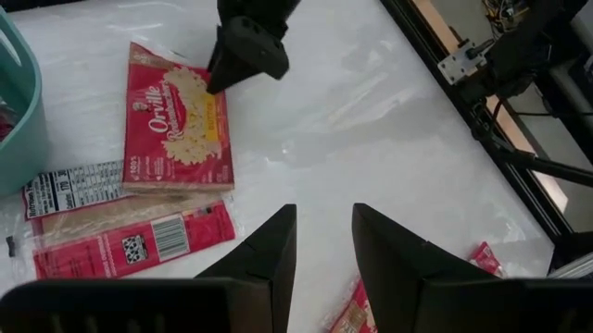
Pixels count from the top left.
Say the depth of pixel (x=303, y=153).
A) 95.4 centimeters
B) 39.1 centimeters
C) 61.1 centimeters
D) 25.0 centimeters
B) 39.1 centimeters
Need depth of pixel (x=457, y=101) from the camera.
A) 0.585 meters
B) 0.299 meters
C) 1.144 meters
A) 0.585 meters
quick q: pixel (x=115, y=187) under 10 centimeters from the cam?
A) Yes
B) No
B) No
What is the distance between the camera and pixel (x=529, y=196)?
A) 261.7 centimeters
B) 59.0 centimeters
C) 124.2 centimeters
B) 59.0 centimeters
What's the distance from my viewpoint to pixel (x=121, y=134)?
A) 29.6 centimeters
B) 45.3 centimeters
A) 29.6 centimeters
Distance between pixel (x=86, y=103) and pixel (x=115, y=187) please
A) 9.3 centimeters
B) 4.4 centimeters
A) 9.3 centimeters
